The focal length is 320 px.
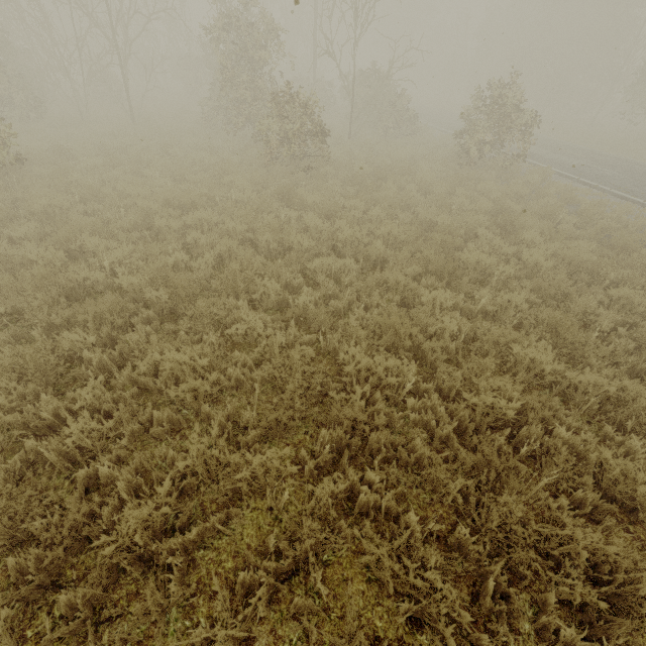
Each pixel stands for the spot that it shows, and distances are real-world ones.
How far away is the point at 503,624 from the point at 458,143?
16.3 m

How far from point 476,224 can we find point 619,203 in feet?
24.2

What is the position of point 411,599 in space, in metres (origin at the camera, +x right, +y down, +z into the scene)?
(0.75, 2.35, 2.74)

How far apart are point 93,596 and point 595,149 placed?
2760cm

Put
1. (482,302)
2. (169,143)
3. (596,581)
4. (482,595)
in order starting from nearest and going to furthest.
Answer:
1. (482,595)
2. (596,581)
3. (482,302)
4. (169,143)

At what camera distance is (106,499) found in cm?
295

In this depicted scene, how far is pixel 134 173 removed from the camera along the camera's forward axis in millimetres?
10891

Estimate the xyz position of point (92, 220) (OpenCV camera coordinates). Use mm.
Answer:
(-5166, -2295, 7234)

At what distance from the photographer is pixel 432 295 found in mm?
5520

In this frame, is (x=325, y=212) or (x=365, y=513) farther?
(x=325, y=212)

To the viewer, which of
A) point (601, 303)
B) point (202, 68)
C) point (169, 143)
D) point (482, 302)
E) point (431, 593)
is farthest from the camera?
point (202, 68)

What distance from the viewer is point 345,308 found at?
5.82 m

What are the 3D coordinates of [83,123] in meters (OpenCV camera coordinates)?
(-11.03, -9.18, 14.87)

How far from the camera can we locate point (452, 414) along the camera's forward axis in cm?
406

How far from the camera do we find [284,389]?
3984mm

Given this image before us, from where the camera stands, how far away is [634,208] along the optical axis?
1105cm

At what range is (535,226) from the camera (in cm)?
845

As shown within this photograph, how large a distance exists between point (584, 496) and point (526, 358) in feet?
5.58

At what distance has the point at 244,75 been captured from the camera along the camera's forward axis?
1245cm

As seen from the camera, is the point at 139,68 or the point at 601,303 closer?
the point at 601,303

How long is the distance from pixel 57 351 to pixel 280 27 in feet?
44.8

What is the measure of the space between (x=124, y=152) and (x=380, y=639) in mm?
15154

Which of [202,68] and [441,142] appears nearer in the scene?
[441,142]
